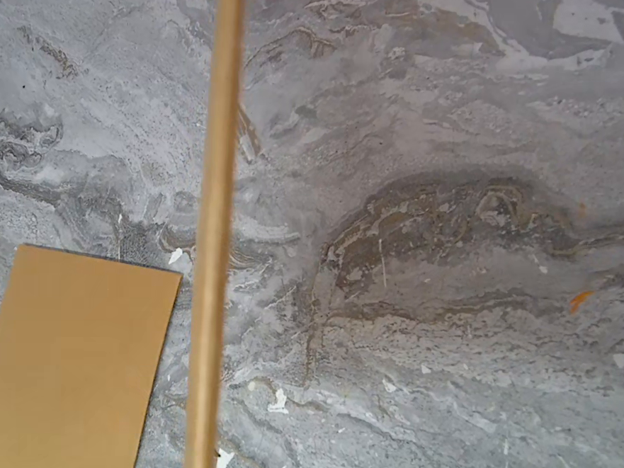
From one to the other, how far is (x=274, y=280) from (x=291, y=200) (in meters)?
0.050

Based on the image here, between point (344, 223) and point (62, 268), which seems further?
point (62, 268)

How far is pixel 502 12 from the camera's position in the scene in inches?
12.37

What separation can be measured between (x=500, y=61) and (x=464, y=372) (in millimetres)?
161

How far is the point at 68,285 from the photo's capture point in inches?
13.47

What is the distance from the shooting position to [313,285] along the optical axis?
0.957 feet

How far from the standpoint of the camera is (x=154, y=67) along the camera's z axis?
1.266 ft

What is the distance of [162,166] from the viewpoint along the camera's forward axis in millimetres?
352

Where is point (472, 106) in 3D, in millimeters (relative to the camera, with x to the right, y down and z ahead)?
(82, -64, 301)

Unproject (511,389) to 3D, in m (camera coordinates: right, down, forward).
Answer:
(0.090, 0.070, 0.250)

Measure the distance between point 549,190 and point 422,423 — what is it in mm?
125

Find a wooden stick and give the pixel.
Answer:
(221,162)

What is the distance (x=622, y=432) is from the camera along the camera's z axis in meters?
0.236

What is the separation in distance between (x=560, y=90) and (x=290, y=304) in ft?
0.566

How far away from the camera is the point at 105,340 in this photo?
31.7cm

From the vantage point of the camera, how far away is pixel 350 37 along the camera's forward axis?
1.112ft

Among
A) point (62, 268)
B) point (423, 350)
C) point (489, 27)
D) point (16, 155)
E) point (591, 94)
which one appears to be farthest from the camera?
point (16, 155)

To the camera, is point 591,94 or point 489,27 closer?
point 591,94
